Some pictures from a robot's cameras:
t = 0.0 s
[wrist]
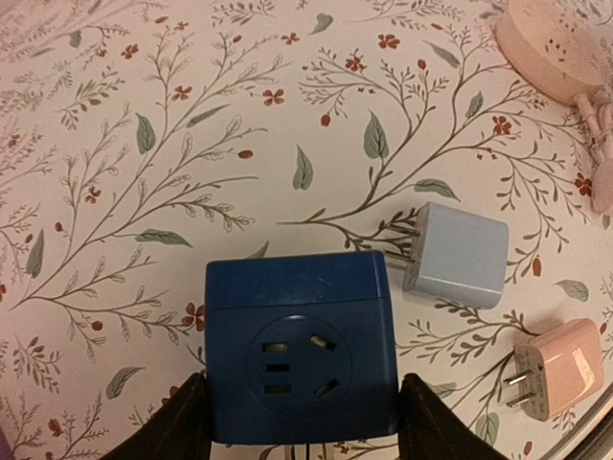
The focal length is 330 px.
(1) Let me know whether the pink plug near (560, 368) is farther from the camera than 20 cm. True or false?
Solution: false
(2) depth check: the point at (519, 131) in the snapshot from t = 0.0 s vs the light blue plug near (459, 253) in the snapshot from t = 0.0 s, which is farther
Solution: the point at (519, 131) in the snapshot from t = 0.0 s
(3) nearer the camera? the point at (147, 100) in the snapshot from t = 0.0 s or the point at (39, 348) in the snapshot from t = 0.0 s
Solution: the point at (39, 348) in the snapshot from t = 0.0 s
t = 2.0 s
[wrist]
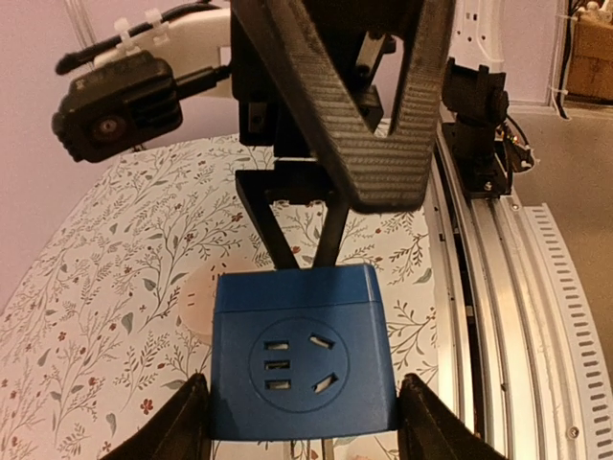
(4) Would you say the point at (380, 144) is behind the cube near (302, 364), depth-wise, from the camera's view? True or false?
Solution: false
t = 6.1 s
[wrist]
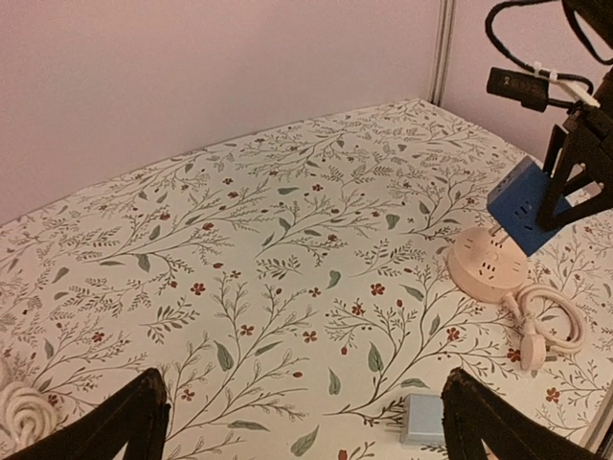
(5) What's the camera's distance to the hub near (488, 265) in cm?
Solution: around 32.8 cm
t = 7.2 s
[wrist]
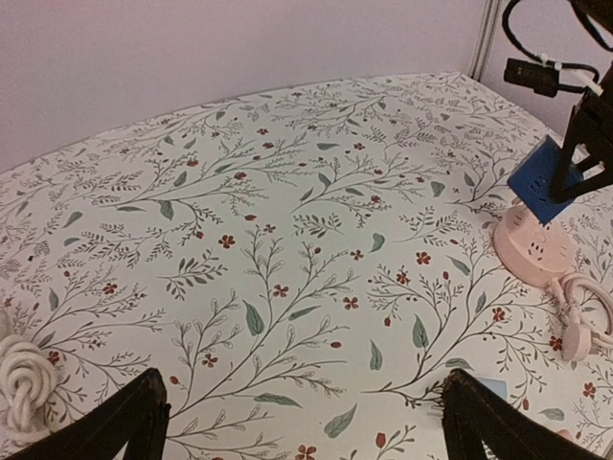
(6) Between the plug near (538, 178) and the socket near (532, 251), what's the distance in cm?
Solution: around 8.2 cm
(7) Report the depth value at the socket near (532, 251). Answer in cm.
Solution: around 28.5 cm
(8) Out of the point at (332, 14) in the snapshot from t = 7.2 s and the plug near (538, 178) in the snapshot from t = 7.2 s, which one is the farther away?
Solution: the point at (332, 14) in the snapshot from t = 7.2 s
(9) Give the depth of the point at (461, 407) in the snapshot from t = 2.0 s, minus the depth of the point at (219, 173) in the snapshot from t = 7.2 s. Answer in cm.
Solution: -17.0 cm
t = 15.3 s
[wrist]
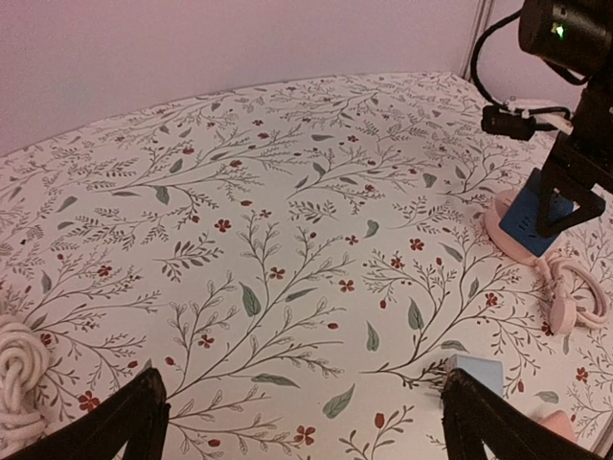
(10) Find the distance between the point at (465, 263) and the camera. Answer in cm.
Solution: around 30.9 cm
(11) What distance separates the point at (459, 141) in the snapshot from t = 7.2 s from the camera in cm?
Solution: around 47.8 cm
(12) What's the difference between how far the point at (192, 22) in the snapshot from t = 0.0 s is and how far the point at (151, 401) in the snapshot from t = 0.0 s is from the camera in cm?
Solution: around 7.4 cm
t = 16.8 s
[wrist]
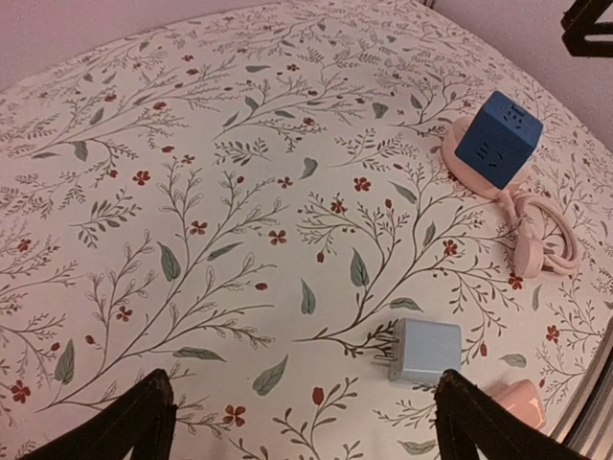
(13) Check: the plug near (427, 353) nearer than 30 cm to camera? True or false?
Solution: true
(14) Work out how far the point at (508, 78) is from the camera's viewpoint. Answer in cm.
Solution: around 48.1 cm
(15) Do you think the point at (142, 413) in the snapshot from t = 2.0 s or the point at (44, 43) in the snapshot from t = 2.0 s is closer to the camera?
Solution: the point at (142, 413) in the snapshot from t = 2.0 s
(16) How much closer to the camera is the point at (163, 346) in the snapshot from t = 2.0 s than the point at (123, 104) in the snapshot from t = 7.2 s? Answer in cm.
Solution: 13.9 cm
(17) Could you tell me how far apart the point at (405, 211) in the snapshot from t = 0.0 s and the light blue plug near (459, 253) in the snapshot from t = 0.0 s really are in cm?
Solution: around 4.2 cm
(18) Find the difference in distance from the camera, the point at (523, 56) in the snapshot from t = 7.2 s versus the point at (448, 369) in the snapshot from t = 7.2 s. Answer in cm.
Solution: around 37.8 cm
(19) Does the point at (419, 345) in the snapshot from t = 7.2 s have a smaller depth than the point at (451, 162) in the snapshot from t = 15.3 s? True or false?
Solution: true
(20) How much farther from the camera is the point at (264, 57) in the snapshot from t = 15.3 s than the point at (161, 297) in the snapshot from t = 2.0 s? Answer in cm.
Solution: 16.1 cm
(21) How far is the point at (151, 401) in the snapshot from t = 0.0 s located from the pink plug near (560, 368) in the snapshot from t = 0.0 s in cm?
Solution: around 20.4 cm
